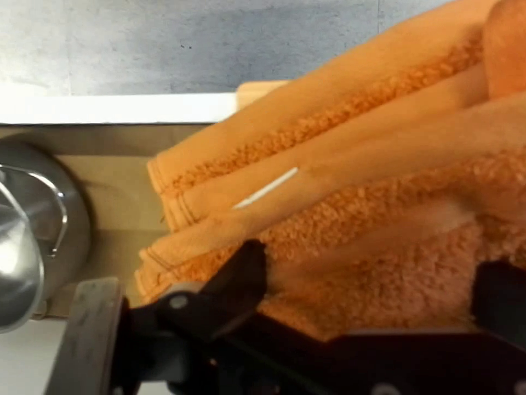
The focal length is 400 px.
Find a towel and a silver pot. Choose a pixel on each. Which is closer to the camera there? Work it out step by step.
Towel: at (381, 220), depth ≈ 12.1 cm
Silver pot: at (30, 217), depth ≈ 23.1 cm
Compare the depths: 12.1 < 23.1
Answer: towel
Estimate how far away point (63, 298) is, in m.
0.282
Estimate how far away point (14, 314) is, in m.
0.264
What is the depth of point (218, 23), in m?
0.731
